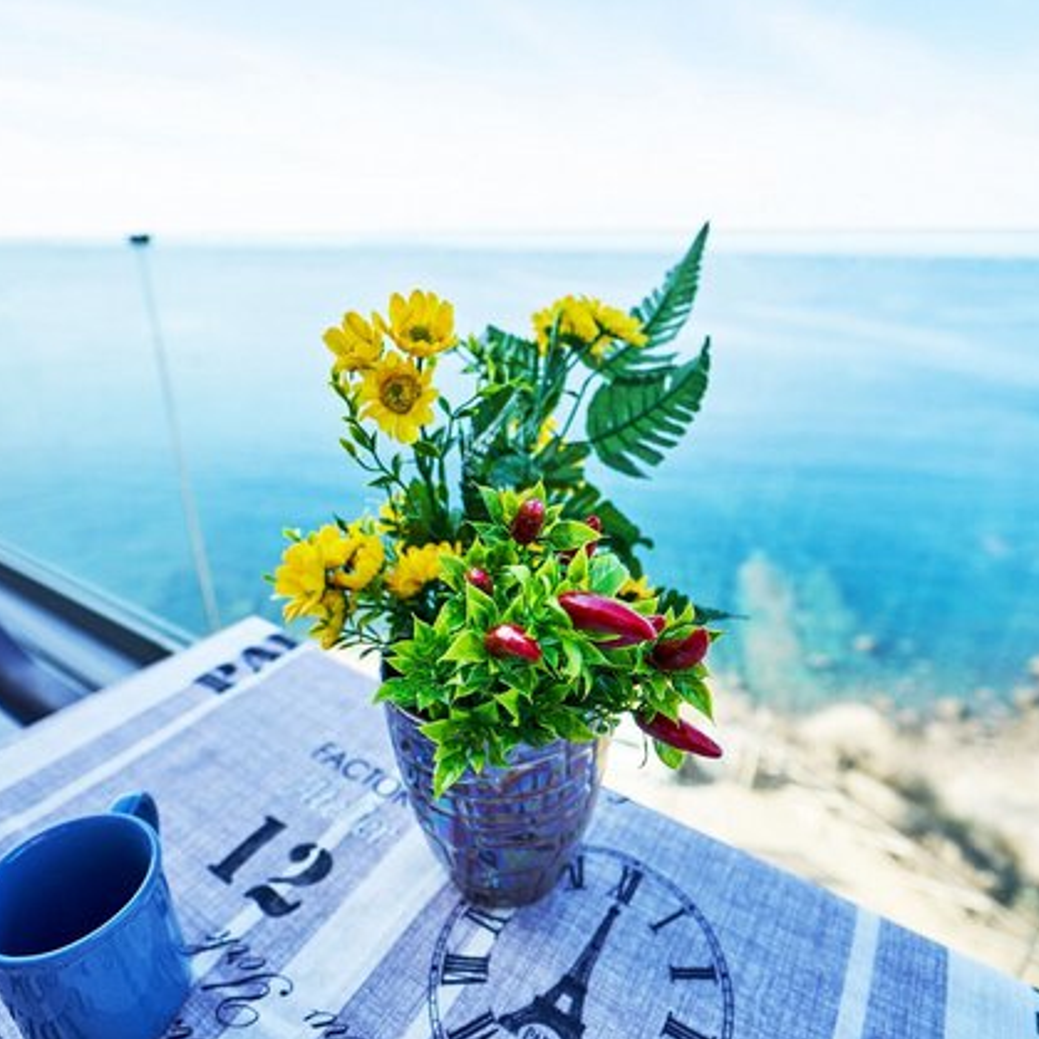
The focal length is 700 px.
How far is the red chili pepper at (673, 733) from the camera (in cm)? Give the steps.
Edges: (635, 719), (721, 748)
True size ≈ 5.2 cm
Apparent size = √((721 - 635)² + (748 - 719)²) = 91 px
Distance = focal length · true size / apparent size = 700 · 5.2 / 91 = 40.0 cm
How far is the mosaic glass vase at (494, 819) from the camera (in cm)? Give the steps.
Edges: (391, 745), (605, 745)
True size ≈ 14.6 cm
Apparent size = 605 - 391 = 214 px
Distance = focal length · true size / apparent size = 700 · 14.6 / 214 = 47.8 cm
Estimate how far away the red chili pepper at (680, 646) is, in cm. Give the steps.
Edges: (649, 660), (711, 641)
True size ≈ 3.5 cm
Apparent size = √((711 - 649)² + (660 - 641)²) = 65 px
Distance = focal length · true size / apparent size = 700 · 3.5 / 65 = 37.7 cm
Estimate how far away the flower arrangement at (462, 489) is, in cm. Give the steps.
Edges: (441, 295), (441, 792)
True size ≈ 30.4 cm
Apparent size = 792 - 295 = 497 px
Distance = focal length · true size / apparent size = 700 · 30.4 / 497 = 42.8 cm
